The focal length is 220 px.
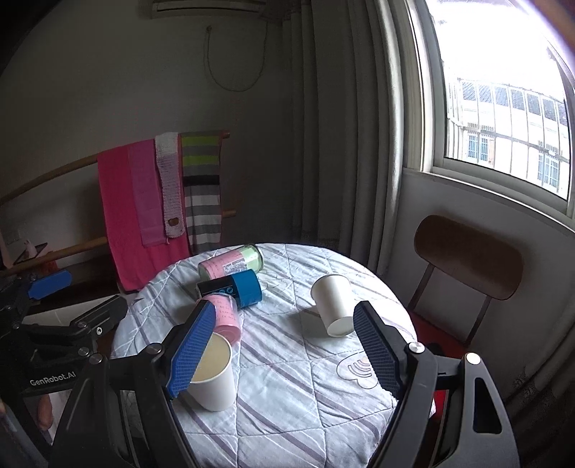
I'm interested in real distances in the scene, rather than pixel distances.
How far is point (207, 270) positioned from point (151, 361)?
1.161 ft

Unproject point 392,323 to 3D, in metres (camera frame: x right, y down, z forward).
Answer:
(0.189, 0.132, 0.333)

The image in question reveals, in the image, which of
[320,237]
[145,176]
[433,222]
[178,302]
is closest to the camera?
[178,302]

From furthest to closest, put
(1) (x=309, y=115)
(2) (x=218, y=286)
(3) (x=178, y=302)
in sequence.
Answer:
(1) (x=309, y=115), (3) (x=178, y=302), (2) (x=218, y=286)

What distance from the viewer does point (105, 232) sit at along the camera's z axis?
3.028ft

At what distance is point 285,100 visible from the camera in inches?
54.25

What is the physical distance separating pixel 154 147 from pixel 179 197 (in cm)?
30.9

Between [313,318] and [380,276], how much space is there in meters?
0.705

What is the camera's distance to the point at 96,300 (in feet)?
3.221

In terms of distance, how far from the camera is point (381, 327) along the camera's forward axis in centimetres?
8.6

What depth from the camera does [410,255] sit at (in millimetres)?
827

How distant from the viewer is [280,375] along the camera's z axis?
0.259 m

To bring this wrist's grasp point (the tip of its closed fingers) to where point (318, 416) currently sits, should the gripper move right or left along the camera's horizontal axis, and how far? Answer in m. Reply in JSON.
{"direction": "right", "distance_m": 0.040}

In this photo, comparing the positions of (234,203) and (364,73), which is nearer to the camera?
(364,73)

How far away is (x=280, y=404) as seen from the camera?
0.217 metres

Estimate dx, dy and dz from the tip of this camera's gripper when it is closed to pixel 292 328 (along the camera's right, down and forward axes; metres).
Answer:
(0.014, 0.096, 0.213)

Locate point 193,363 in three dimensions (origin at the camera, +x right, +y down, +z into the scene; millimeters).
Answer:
(-39, 51, 82)

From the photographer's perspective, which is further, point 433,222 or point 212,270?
point 433,222

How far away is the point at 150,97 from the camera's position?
97.3cm

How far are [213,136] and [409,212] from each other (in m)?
1.030

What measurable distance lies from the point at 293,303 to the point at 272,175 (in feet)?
4.208

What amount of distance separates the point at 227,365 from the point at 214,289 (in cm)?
18.2

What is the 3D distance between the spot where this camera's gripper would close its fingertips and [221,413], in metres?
0.193

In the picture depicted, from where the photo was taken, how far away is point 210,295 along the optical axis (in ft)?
1.069

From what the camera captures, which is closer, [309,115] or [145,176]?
[145,176]

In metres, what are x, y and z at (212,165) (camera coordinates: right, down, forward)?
(-0.375, -0.435, 1.090)

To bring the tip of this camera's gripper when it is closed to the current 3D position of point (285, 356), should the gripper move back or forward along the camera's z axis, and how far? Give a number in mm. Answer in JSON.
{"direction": "forward", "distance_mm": 160}
